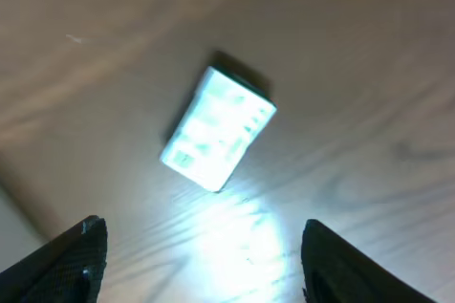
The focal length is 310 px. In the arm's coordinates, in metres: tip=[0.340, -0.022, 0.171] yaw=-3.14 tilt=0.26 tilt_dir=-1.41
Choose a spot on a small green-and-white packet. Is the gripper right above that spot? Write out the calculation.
Small green-and-white packet: pixel (219, 129)
Where the gripper would land: (209, 139)
Offset right in the picture ≈ 0.007 m
Offset up in the picture ≈ 0.008 m
Picture right, in the arm's axes = (cos(yaw), sin(yaw)) = (cos(-3.14), sin(-3.14)) = (-1.000, -0.002)
Picture up, in the arm's axes = (-sin(yaw), cos(yaw)) = (0.002, -1.000)
Move = offset right · picture right + offset up · picture up = 0.007 · (-1.000, -0.002) + 0.008 · (0.002, -1.000) = (-0.007, -0.008) m
Target = tip + move = (0.340, -0.022) + (-0.007, -0.008) = (0.333, -0.030) m
Length of the move = √((-0.007)² + (-0.008)²) = 0.011 m
Lined up (within 0.02 m)? 0.011 < 0.02, so yes
